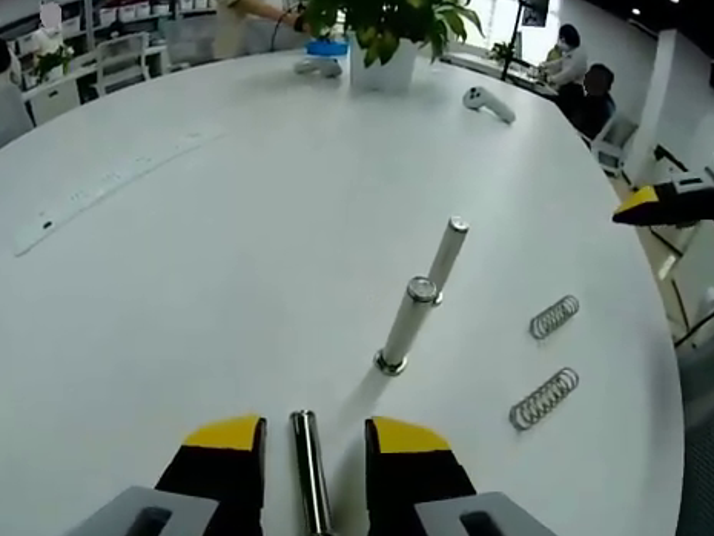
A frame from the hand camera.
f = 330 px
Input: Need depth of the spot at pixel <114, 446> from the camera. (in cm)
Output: 10.4 cm
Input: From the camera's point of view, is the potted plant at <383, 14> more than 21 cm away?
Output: Yes
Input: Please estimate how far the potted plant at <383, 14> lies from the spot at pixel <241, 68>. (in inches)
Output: 19.5 in
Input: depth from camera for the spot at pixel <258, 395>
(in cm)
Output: 14.2 cm
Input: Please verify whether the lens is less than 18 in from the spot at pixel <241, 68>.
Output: No
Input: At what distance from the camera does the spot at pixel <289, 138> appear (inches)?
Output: 14.4 in
